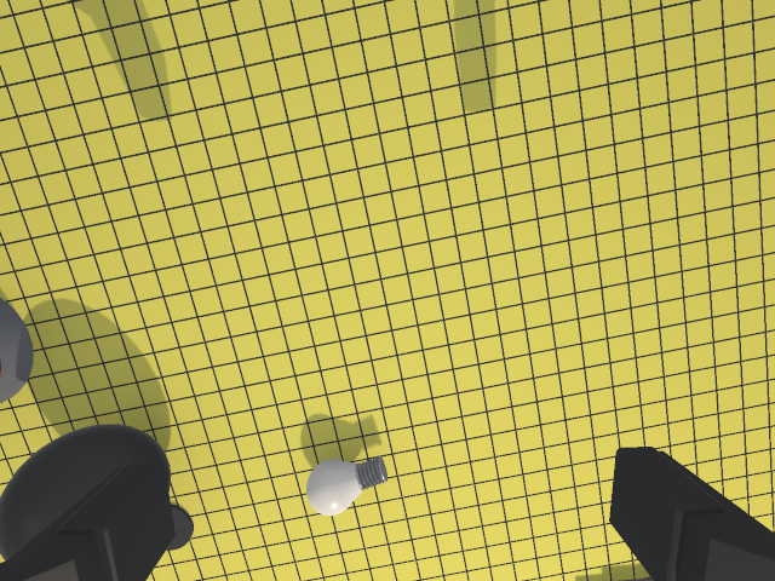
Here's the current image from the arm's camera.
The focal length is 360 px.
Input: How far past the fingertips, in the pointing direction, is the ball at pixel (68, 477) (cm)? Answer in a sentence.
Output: Ignoring sideways offset, the ball at pixel (68, 477) is ahead of the fingertips along the approach axis by 4.3cm.
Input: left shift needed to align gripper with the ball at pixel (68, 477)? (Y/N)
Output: Y
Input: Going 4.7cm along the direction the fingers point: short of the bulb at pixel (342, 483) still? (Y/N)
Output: Y
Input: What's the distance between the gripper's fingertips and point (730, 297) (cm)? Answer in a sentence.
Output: Distance from the claw tips to point (730, 297) is estimated at 18.8cm.
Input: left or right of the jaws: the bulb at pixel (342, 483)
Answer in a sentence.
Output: To grasp the bulb at pixel (342, 483), the jaws have to slide left.
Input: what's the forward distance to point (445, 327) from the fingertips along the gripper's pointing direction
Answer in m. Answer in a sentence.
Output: In the pointing direction, the distance still to close between the jaws and point (445, 327) is 0.090m.
